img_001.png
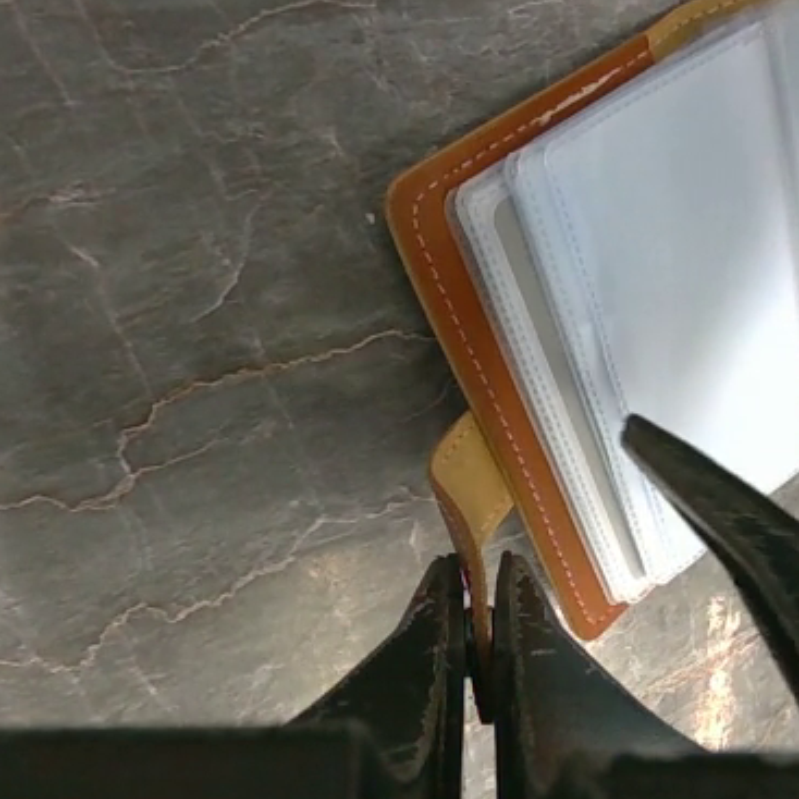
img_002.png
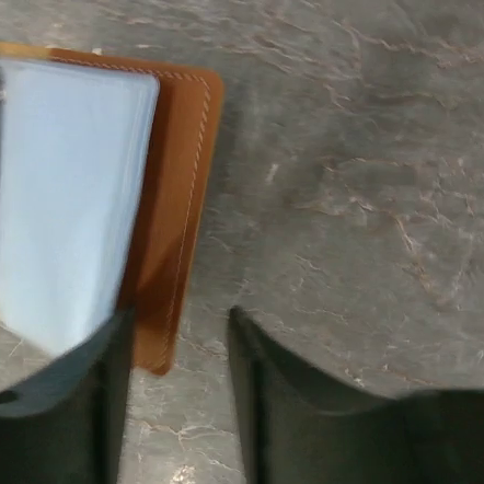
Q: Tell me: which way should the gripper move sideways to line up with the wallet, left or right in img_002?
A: left
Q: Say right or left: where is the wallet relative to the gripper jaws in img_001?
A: right
